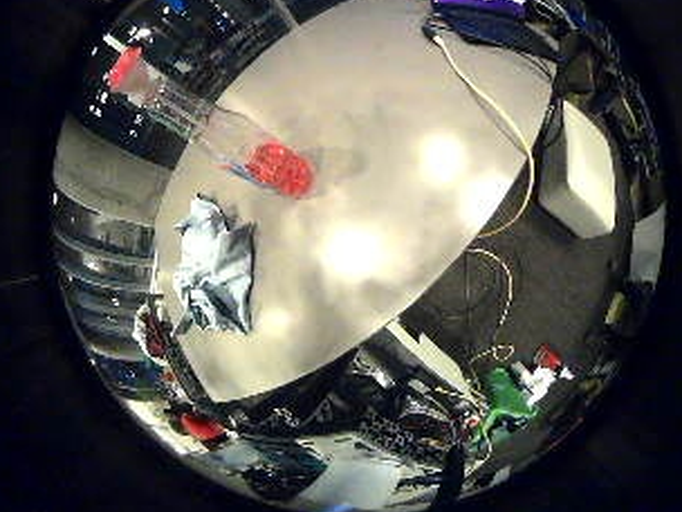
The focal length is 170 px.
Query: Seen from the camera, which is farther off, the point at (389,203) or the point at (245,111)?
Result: It would be the point at (245,111).
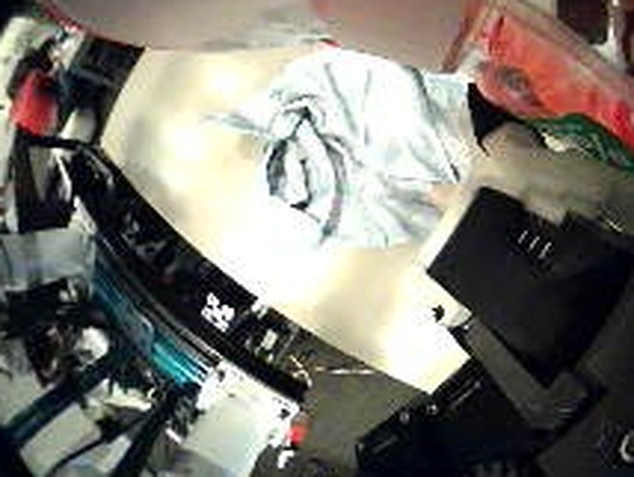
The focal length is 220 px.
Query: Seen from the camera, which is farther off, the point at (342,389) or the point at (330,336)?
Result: It would be the point at (342,389).
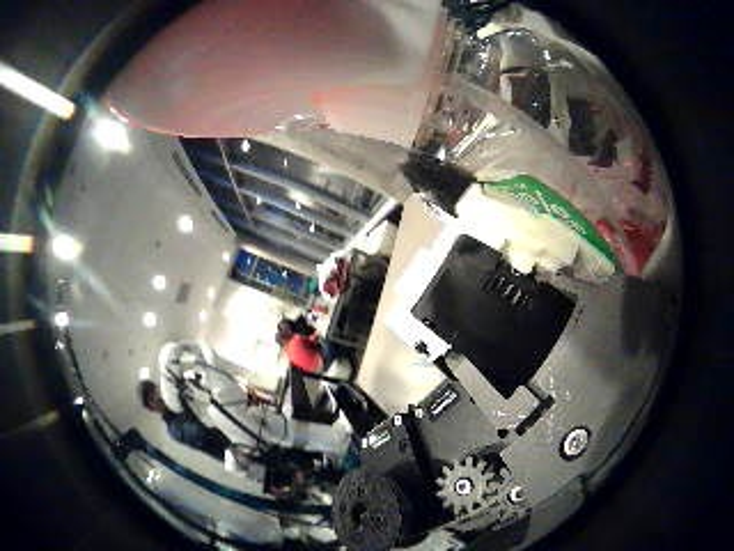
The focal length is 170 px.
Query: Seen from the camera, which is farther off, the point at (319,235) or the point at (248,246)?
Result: It would be the point at (248,246).
